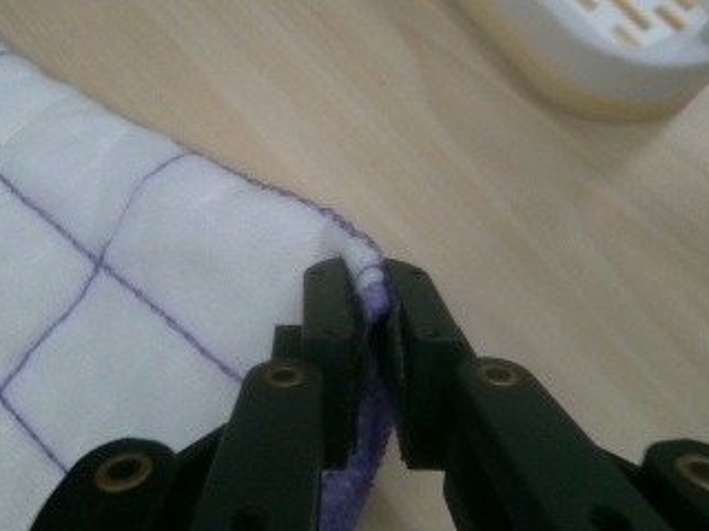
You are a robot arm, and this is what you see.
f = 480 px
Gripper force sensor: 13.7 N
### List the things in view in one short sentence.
A white cloth with purple stitching, a black gripper, and part of a white and yellowish object are on a light wood surface.

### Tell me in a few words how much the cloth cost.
Can't tell from the photo.

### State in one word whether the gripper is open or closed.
Closed

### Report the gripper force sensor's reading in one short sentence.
The gripper force sensor reads 13.7 N.

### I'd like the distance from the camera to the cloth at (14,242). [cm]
Roughly 12.5 centimeters

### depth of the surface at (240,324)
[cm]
Roughly 11.2 centimeters

